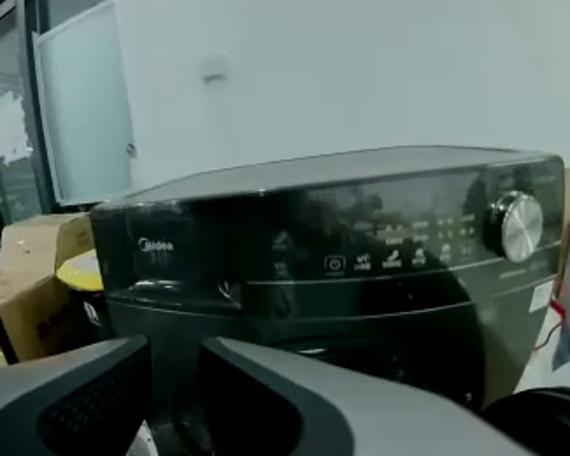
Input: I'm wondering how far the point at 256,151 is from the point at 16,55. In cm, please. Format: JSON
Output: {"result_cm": 191.0}
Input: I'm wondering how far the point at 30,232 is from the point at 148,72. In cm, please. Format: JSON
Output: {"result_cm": 95.6}
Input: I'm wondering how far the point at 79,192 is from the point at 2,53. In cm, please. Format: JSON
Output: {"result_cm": 134.7}
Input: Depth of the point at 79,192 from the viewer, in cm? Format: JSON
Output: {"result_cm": 130.9}
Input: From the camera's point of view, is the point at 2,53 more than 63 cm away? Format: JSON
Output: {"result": true}
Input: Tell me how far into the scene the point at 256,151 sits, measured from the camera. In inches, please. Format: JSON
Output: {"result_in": 37.5}
